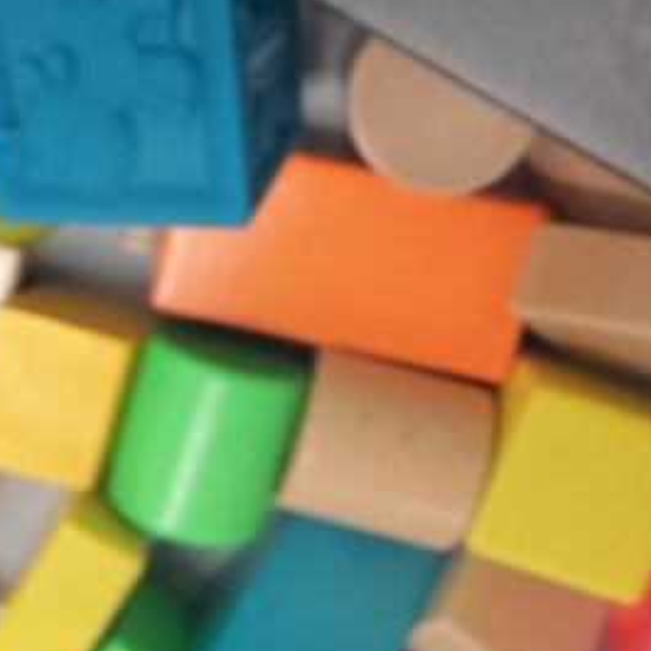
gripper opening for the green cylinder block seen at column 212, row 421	41 mm
